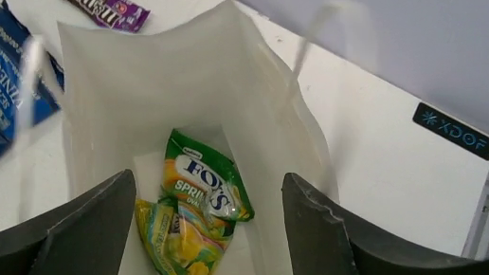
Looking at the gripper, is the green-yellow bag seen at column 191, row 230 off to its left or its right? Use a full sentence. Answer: In this image, the green-yellow bag seen at column 191, row 230 sits on the gripper's left.
